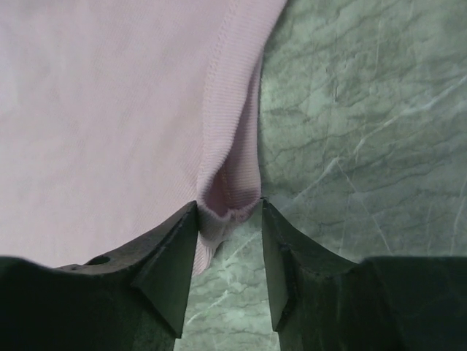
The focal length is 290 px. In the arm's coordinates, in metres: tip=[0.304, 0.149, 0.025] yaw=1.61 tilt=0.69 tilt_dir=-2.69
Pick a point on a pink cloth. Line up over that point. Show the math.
Pink cloth: at (128, 98)
Spot straight below the gripper: (235, 203)
Offset right in the picture ~ -0.066 m
Offset up in the picture ~ 0.057 m
Picture right, in the arm's axes = (cos(yaw), sin(yaw)) = (cos(1.61), sin(1.61)) = (-0.039, 0.999)
Picture up, in the arm's axes = (-sin(yaw), cos(yaw)) = (-0.999, -0.039)
Move = offset right * picture right + offset up * picture up = -0.066 * (-0.039, 0.999) + 0.057 * (-0.999, -0.039) = (-0.054, -0.068) m
Target = tip + move = (0.304, 0.149) + (-0.054, -0.068) = (0.250, 0.081) m
Distance to move = sqrt((-0.054)**2 + (-0.068)**2) = 0.087 m
Lined up already (within 0.02 m)? 0.087 >= 0.02, so no
